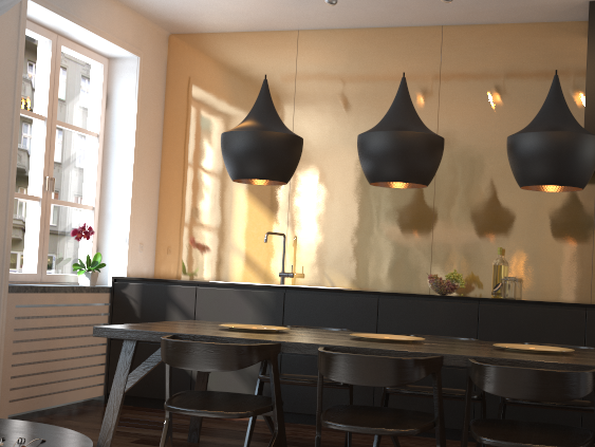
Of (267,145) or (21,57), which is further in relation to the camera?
(21,57)

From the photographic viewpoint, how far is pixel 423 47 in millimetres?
6683

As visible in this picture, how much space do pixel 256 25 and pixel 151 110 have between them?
3.32 feet

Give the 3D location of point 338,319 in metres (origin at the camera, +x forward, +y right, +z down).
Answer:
(6.01, 0.26, 0.62)

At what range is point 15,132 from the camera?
538 cm

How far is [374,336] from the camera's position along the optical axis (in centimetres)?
451

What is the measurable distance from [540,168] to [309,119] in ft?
9.95

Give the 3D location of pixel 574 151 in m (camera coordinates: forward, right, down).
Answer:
(4.04, 1.19, -0.31)

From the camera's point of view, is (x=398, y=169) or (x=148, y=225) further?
(x=148, y=225)

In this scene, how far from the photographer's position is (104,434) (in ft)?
13.7

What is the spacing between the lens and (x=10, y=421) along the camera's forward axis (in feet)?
9.16

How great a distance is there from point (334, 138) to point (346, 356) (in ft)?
11.3

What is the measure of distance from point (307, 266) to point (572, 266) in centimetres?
185

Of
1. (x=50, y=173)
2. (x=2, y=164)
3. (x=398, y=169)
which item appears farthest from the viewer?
(x=50, y=173)

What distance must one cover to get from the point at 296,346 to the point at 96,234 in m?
3.24

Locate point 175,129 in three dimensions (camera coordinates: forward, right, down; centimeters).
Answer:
(722, -94, -73)

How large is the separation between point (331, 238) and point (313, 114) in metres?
0.92

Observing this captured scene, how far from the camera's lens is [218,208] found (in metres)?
7.07

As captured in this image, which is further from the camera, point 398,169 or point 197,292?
point 197,292

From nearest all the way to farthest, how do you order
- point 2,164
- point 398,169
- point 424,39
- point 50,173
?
1. point 398,169
2. point 2,164
3. point 50,173
4. point 424,39

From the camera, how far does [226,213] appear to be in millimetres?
7045

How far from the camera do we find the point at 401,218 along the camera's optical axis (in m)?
6.64

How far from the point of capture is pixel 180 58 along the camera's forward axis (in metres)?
7.25
